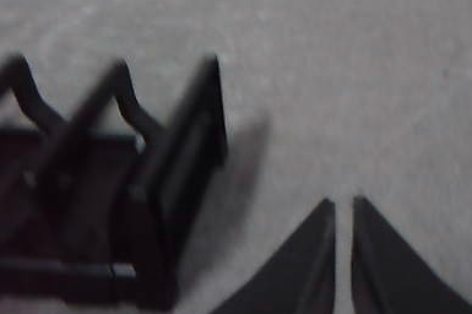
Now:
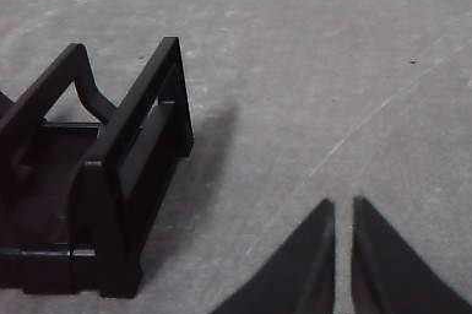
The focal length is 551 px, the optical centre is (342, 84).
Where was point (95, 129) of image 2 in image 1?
[133, 140]
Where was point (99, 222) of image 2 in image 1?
[141, 243]
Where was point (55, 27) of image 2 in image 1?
[94, 26]
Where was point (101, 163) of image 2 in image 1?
[144, 191]
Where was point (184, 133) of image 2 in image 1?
[220, 145]
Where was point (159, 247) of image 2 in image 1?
[195, 261]
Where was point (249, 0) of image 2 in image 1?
[282, 1]
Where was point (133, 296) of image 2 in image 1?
[169, 309]
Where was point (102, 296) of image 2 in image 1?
[139, 308]
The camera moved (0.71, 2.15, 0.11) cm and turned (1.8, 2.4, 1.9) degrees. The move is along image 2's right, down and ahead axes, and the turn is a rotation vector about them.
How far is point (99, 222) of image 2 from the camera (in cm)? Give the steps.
Match in image 1: (141, 243)
Lens distortion: small
Corrected for the turn = (141, 243) rotated by (-1.8, -2.4, -1.9) degrees = (118, 272)
Disparity in y = 272 - 222 = 50 px
Pixels from centre = 272 - 84 = 188 px
Depth = (focal length × move down - pixels from centre × move ahead) / disparity = (551 × 2.15 - 188 × 0.11) / 50 = (1184.65 - 20.68) / 50 = 1163.97 / 50 = 23.3 cm
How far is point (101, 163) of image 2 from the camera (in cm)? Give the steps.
Match in image 1: (144, 191)
Lens distortion: small
Corrected for the turn = (144, 191) rotated by (-1.8, -2.4, -1.9) degrees = (120, 218)
Disparity in y = 218 - 163 = 55 px
Pixels from centre = 218 - 84 = 134 px
Depth = (focal length × move down - pixels from centre × move ahead) / disparity = (551 × 2.15 - 134 × 0.11) / 55 = (1184.65 - 14.74) / 55 = 1169.91 / 55 = 21.3 cm
